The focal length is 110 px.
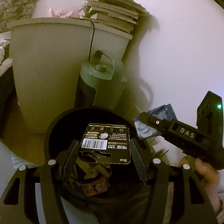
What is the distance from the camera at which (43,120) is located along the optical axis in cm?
58.9

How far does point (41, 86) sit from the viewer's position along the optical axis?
1.427 feet

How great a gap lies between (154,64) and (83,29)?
1.110 feet

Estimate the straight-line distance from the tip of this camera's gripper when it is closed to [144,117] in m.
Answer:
0.090

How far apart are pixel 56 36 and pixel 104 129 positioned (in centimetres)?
43.5

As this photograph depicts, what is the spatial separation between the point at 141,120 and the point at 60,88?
1.504ft

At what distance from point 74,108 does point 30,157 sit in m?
0.589

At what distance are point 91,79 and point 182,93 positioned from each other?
322 mm

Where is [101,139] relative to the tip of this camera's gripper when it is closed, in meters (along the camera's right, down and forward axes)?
(-0.002, -0.007, -0.009)

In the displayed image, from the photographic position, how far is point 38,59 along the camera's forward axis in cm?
34.0

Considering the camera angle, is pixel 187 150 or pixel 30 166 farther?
pixel 187 150

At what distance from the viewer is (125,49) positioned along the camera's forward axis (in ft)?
1.644

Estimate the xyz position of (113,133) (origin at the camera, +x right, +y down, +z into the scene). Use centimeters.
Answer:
(0.2, 2.6, 13.0)

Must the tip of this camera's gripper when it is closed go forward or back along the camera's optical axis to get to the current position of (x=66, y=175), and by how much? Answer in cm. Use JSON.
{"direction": "back", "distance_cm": 6.3}

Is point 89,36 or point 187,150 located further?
point 89,36

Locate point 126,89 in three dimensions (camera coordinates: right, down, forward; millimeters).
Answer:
(80, -123, 575)

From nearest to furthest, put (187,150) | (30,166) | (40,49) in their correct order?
(30,166), (187,150), (40,49)

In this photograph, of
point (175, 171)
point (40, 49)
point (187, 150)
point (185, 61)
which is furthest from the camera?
point (40, 49)

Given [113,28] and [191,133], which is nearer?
[191,133]

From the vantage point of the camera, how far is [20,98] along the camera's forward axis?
0.416 meters

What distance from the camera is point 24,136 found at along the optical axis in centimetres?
58.7

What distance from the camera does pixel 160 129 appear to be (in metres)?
0.156

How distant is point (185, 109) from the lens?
30.9 cm

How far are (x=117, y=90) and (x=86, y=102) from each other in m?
0.125

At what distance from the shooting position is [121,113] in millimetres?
617

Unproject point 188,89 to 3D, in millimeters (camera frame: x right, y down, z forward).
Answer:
(266, -78, 292)

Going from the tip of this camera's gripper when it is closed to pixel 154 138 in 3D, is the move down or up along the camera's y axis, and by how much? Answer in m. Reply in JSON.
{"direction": "down", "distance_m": 0.070}
